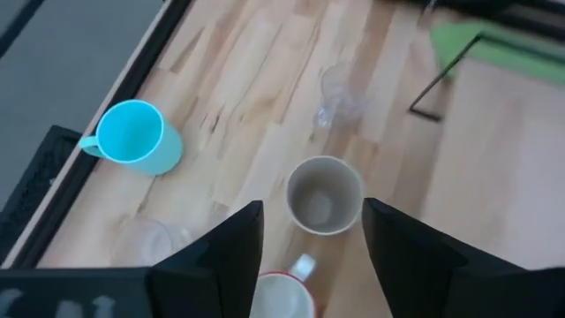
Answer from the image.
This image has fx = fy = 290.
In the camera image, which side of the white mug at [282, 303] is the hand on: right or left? Right.
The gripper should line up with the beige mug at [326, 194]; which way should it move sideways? Right.
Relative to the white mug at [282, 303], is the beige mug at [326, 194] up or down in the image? Up.
